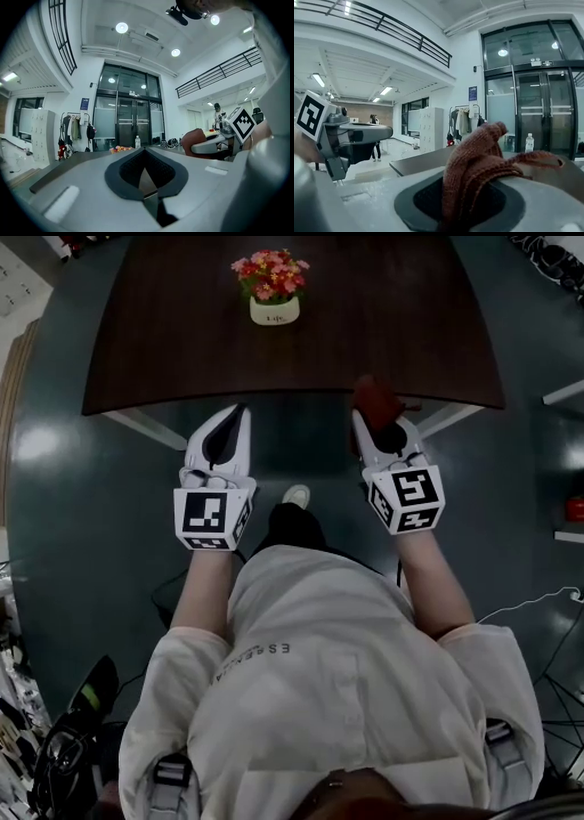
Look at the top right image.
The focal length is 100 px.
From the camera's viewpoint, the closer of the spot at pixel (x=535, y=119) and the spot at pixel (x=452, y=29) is the spot at pixel (x=535, y=119).
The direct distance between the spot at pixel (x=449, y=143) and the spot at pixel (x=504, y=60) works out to 10.4 feet.
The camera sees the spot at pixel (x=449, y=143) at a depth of 9.5 feet.
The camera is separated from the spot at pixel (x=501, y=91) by 8.0 feet.
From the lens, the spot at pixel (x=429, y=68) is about 8.6 feet away.
